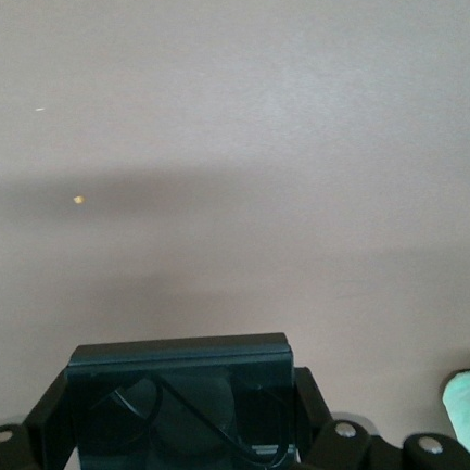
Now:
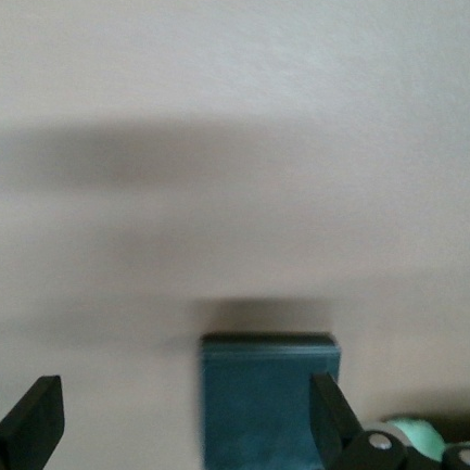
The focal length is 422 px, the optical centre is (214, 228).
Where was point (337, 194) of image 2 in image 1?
[409, 191]
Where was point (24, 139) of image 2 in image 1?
[176, 157]
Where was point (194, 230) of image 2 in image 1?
[302, 222]
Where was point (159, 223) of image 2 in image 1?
[275, 217]
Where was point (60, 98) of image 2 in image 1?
[204, 126]
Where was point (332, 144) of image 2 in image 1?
[405, 154]
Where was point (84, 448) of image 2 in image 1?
hidden
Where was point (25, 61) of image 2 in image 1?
[180, 100]
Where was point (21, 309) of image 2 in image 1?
[163, 291]
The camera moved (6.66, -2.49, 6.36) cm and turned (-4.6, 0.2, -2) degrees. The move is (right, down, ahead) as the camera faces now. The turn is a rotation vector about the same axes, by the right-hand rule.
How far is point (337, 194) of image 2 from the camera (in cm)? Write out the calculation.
In image 1: (409, 191)
Lens distortion: small
Without the rotation = (409, 191) rotated by (4.6, -0.2, 2) degrees = (411, 164)
Parallax in x = 411 - 337 = 74 px
Pixels from centre = 411 - 214 = 197 px
Depth = (focal length * move right - pixels from centre * move ahead) / parallax = (422 * 6.66 - 197 * 6.36) / 74 = (2810.52 - 1252.92) / 74 = 1557.6 / 74 = 21.0 cm
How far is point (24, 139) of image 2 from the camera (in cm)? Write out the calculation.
In image 1: (176, 157)
Lens distortion: small
Without the rotation = (176, 157) rotated by (4.6, -0.2, 2) degrees = (177, 120)
Parallax in x = 177 - 24 = 153 px
Pixels from centre = 177 - 214 = -37 px
Depth = (focal length * move right - pixels from centre * move ahead) / parallax = (422 * 6.66 - (-37) * 6.36) / 153 = (2810.52 - (-235.32)) / 153 = 3045.84 / 153 = 19.9 cm
